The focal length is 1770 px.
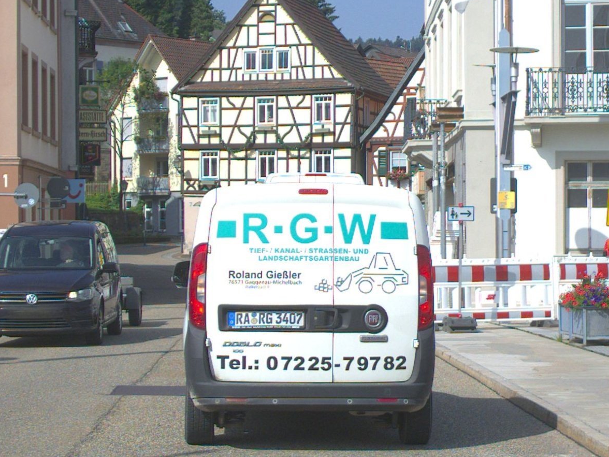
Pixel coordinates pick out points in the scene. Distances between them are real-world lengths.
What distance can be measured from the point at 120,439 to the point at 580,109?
72.8ft

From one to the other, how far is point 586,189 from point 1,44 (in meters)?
16.3

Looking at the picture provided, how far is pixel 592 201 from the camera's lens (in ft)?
110

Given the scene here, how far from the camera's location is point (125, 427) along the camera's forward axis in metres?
13.7

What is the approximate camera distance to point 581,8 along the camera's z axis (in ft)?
111

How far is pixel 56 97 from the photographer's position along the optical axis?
4785 centimetres

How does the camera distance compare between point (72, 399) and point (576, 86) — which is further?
point (576, 86)

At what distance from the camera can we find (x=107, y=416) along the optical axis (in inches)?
571

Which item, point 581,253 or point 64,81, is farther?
point 64,81

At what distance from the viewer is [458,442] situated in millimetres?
12744

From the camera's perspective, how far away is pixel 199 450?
1218 cm

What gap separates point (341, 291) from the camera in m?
12.0

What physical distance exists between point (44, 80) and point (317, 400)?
3477 centimetres

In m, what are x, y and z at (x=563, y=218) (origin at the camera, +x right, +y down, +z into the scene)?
(4.92, -0.20, 33.60)

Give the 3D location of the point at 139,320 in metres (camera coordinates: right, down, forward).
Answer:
(-2.66, 1.48, 28.71)

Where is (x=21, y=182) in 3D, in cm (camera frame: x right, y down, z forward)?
(-685, -111, 4322)

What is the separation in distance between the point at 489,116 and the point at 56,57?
17.6 m

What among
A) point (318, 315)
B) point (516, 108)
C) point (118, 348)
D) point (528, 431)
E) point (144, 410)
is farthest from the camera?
point (516, 108)

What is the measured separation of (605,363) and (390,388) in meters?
7.66

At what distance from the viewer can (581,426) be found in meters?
13.2

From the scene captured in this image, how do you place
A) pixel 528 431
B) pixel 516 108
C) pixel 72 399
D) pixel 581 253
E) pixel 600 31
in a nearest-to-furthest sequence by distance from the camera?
pixel 528 431, pixel 72 399, pixel 516 108, pixel 581 253, pixel 600 31

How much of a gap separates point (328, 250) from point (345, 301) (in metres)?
0.37

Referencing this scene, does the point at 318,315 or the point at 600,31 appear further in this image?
the point at 600,31
